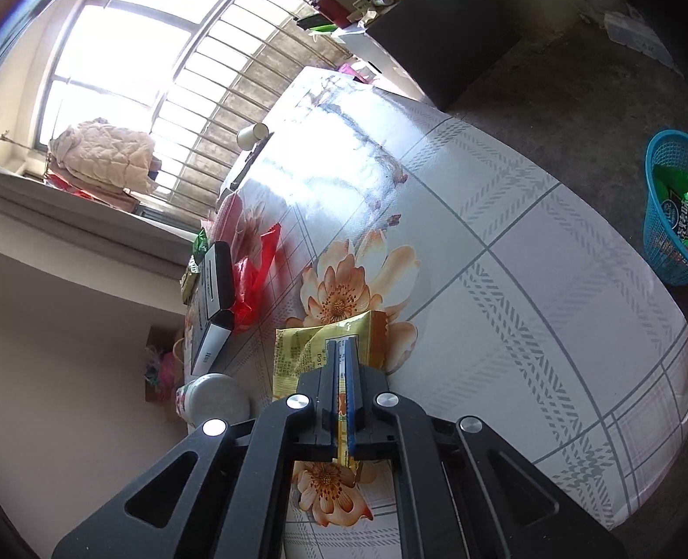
Along the camera's viewing axis, the spot at (284, 408) is 7.5 cm out.
The camera depth at the spot at (275, 86) is 159.6 cm.
Taking depth into account, the spot at (205, 415) and the spot at (275, 86) are 214.1 cm apart.
The depth of the spot at (205, 415) is 19.6 cm.
